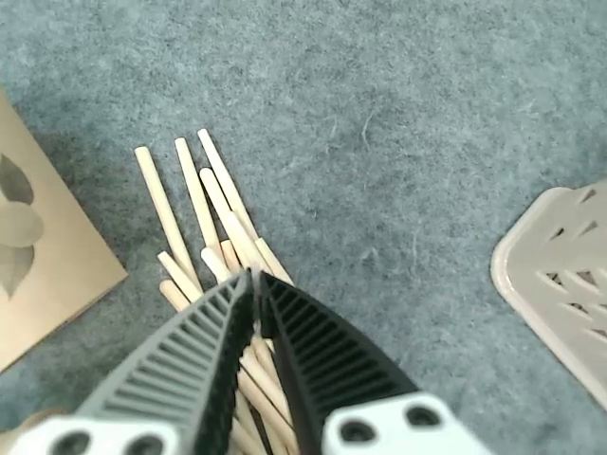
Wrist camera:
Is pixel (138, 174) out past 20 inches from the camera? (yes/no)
No
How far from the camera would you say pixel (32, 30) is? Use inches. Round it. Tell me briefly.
The camera is 8 inches from pixel (32, 30).
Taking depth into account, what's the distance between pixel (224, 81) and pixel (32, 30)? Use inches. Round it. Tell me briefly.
About 3 inches.
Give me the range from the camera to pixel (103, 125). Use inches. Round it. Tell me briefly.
That's 7 inches.
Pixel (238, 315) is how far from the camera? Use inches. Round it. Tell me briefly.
The camera is 4 inches from pixel (238, 315).
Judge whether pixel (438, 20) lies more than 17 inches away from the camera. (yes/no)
No
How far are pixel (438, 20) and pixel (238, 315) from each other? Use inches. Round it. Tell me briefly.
~8 inches
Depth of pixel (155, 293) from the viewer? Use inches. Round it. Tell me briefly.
7 inches or so.
